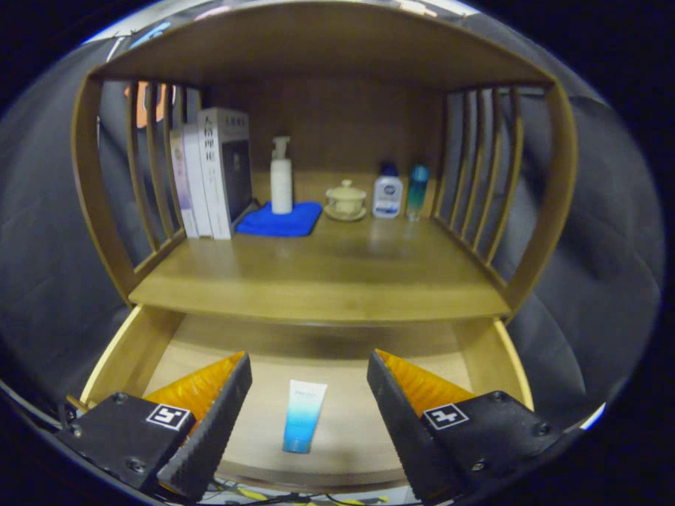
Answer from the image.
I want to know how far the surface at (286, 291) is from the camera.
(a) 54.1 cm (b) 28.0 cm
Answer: b
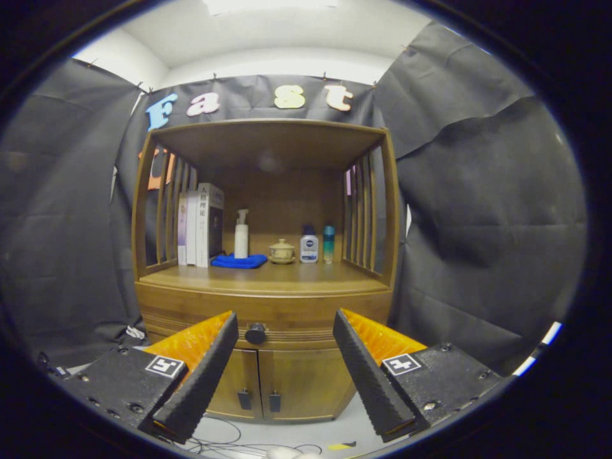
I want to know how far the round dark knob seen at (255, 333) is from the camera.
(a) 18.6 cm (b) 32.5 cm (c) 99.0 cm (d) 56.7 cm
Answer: b
